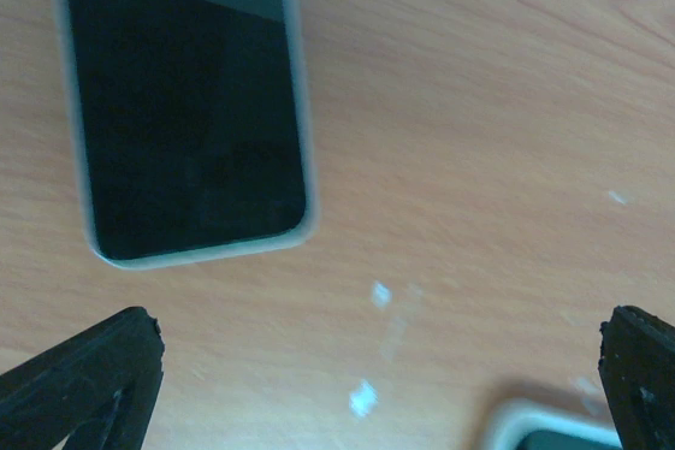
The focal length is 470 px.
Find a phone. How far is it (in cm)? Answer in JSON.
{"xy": [176, 3], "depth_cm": 15.3}
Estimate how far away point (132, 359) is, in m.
0.085
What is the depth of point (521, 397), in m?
0.189
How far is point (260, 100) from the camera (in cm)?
15.9
